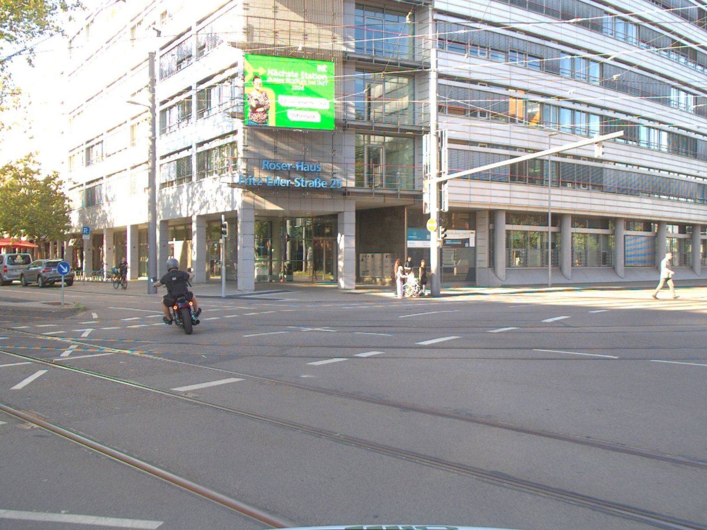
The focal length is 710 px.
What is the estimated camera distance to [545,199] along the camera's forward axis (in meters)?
42.5

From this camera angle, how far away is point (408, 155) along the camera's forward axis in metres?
39.8

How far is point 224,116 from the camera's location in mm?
37285

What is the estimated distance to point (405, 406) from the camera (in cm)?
718

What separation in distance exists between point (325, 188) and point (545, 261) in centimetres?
2047

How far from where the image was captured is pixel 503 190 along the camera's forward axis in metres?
40.6

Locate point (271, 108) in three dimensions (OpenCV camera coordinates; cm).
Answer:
(-393, -718, 3447)

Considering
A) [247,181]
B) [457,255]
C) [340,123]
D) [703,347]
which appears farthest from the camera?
[457,255]

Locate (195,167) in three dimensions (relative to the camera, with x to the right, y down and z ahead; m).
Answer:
(-8.96, -5.30, 40.55)

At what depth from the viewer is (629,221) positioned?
1992 inches

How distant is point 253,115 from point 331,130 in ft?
12.9

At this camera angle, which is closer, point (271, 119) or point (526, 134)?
point (271, 119)

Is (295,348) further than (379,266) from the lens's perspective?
No

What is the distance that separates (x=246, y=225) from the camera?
116 feet

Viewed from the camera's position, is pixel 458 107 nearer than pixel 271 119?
No

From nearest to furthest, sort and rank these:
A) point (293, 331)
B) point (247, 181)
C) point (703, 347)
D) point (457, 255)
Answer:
point (703, 347) < point (293, 331) < point (247, 181) < point (457, 255)

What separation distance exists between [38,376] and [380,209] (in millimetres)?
33486

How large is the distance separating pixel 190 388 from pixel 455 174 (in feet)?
90.0

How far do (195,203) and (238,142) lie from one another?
6.24m

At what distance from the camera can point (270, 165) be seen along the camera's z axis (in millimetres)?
34284

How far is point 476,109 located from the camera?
3939cm

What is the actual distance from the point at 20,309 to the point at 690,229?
5127 centimetres

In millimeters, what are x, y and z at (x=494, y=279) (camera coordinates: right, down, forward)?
(8158, 792, 41142)
